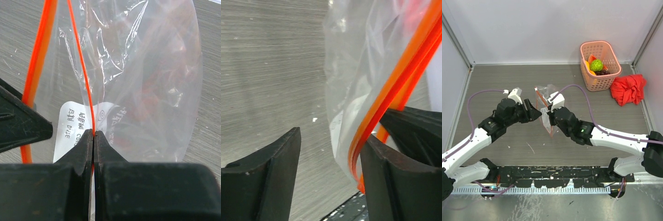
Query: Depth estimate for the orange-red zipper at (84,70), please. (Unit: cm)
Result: Looking through the camera, the orange-red zipper at (84,70) is about 38.8 centimetres away.
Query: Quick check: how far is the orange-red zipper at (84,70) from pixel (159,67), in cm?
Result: The straight-line distance between the orange-red zipper at (84,70) and pixel (159,67) is 15.9 centimetres.
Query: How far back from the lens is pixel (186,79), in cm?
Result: Pixel (186,79) has a depth from the camera of 38.8 centimetres.
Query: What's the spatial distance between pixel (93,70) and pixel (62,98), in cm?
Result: Measured point to point, pixel (93,70) and pixel (62,98) are 9.0 centimetres apart.
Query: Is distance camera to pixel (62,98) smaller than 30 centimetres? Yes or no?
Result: no
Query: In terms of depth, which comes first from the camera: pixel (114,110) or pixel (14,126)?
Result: Between pixel (114,110) and pixel (14,126), the lens is nearest to pixel (14,126).
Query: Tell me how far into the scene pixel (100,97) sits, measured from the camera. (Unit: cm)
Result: Looking through the camera, pixel (100,97) is about 36.5 centimetres away.
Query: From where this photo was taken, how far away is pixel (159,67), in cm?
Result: The camera sees pixel (159,67) at a depth of 38.9 centimetres.
